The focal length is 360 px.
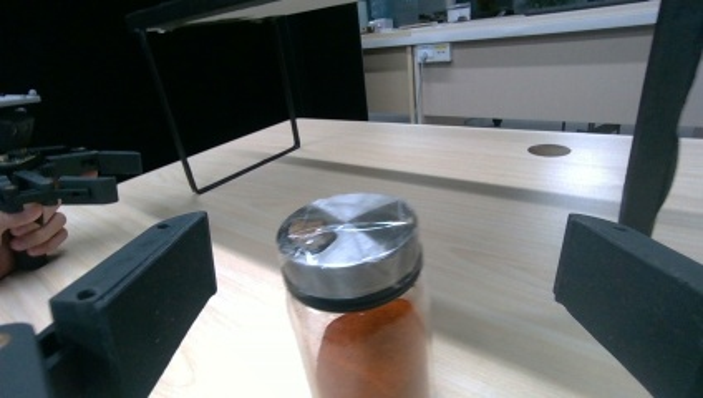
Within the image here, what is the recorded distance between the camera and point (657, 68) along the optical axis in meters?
0.13

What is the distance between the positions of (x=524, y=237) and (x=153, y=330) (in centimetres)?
29.5

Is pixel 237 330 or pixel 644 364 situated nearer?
pixel 644 364

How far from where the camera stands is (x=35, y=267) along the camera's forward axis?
36.8 cm

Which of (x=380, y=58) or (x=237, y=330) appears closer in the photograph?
(x=237, y=330)

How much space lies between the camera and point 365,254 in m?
0.13

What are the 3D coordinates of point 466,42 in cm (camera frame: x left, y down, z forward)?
(-54.4, -73.9, 169.2)

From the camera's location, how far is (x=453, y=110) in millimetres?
1895

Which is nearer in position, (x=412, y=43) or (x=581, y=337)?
(x=581, y=337)

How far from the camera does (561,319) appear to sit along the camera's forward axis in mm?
216

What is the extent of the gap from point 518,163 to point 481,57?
1.45m

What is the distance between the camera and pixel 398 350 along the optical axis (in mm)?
145

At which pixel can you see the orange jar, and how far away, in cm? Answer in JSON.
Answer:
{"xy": [357, 291], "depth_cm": 12.8}

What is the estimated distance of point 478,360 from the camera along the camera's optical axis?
0.20 metres

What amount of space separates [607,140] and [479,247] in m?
0.34

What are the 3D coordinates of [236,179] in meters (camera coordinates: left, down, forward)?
(0.166, -0.028, 0.521)

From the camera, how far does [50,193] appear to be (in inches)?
12.98

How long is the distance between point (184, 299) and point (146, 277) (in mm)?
15
